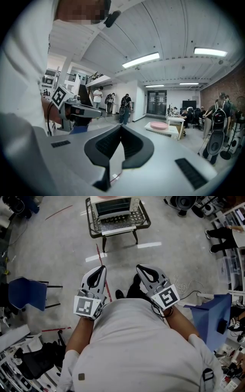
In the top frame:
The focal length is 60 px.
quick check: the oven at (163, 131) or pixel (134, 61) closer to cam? oven at (163, 131)
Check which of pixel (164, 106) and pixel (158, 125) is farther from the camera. pixel (164, 106)
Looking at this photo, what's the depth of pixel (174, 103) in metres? 3.96
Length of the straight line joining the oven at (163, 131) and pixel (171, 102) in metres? 5.24
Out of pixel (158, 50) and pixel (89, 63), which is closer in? pixel (158, 50)
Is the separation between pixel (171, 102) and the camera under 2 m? no
